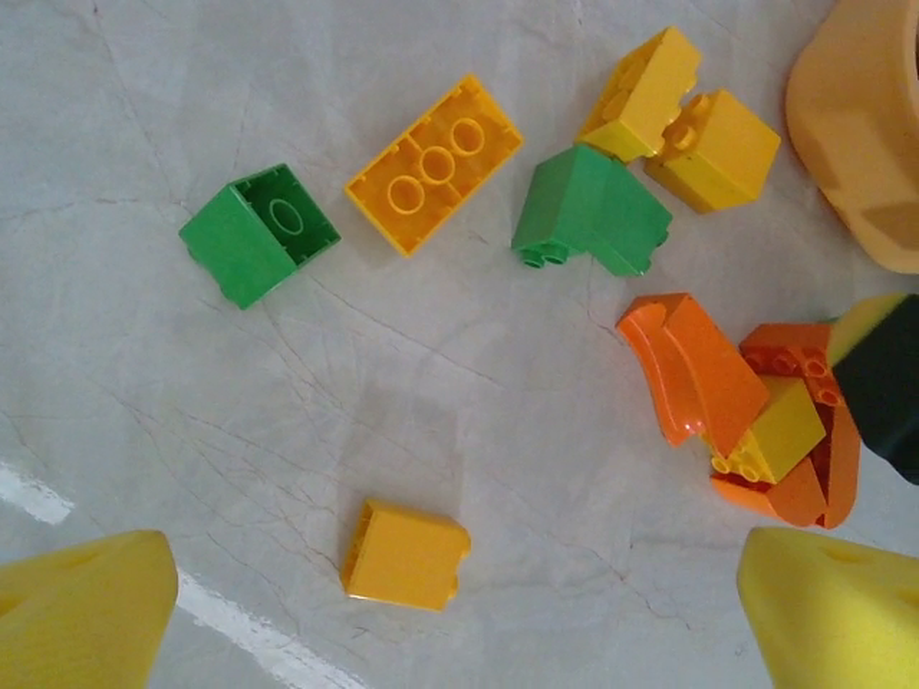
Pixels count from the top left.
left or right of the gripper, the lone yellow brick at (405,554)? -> left
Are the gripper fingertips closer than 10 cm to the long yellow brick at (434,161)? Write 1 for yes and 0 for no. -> 0
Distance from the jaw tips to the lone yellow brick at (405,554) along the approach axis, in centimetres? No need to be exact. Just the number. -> 8
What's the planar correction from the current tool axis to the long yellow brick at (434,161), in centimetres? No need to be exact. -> 1 to the left; 4 up
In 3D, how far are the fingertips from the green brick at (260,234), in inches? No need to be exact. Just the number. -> 5
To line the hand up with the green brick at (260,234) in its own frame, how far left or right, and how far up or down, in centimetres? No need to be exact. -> 6 to the left; 3 up
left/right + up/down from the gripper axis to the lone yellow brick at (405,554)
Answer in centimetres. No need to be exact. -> 2 to the left; 8 down
